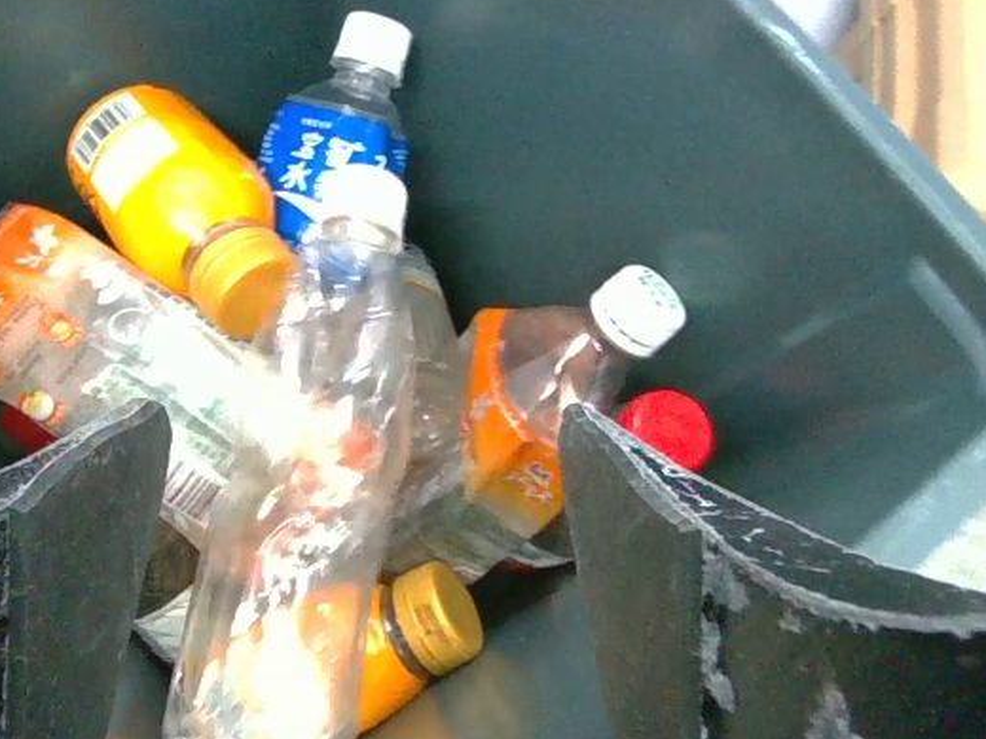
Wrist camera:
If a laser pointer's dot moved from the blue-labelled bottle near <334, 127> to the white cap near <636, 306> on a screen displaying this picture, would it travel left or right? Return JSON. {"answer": "right"}
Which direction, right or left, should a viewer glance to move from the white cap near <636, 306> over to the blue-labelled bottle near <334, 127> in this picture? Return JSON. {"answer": "left"}
